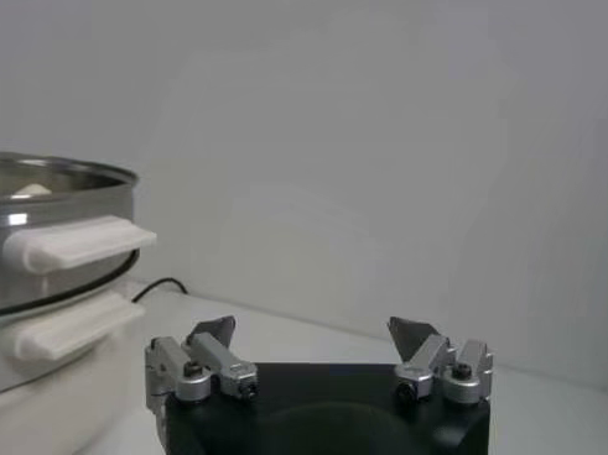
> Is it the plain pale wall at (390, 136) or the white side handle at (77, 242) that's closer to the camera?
Going with the white side handle.
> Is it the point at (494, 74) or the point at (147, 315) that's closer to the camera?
Going with the point at (494, 74).
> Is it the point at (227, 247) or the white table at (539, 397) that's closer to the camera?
Going with the white table at (539, 397).
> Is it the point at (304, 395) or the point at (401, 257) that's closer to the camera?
Going with the point at (304, 395).
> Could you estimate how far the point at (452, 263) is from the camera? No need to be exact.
Roughly 0.54 m from the viewpoint.
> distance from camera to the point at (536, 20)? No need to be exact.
I'd say 0.46 m.
